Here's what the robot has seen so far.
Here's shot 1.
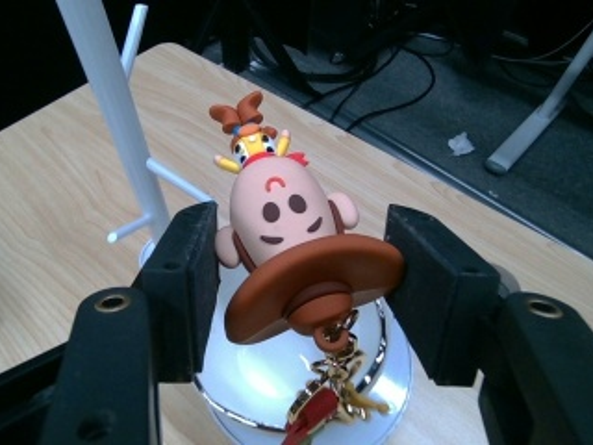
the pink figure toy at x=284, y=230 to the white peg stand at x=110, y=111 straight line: 17.9 centimetres
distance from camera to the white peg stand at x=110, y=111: 22.2 centimetres
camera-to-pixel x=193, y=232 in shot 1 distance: 8.9 centimetres
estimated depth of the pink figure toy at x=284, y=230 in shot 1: 9.0 centimetres
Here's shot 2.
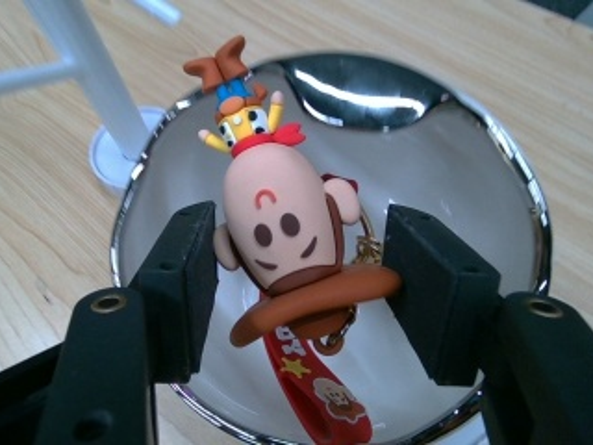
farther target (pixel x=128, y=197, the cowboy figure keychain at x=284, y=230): Pixel x=128, y=197
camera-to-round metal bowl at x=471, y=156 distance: 12.6 centimetres
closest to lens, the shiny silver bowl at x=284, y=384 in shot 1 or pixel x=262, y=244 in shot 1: Pixel x=262, y=244 in shot 1
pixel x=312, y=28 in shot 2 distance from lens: 28.6 centimetres
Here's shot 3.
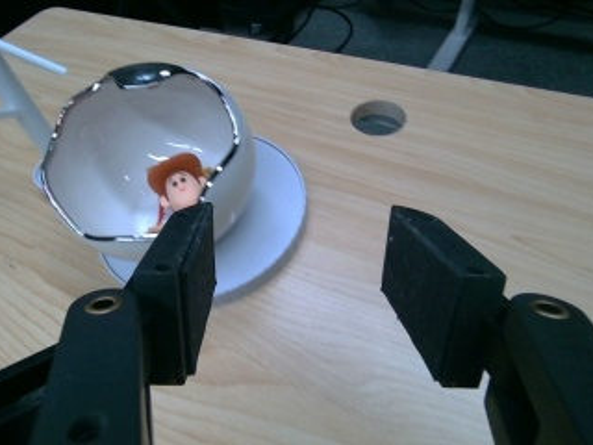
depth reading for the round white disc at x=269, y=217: 30.1 centimetres
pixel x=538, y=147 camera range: 34.2 centimetres
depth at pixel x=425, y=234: 8.9 centimetres
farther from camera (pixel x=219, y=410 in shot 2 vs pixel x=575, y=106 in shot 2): Pixel x=575, y=106 in shot 2
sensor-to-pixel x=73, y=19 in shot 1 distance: 17.9 centimetres
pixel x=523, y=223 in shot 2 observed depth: 11.8 centimetres
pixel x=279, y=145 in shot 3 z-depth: 36.6 centimetres
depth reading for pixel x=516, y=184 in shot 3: 32.1 centimetres
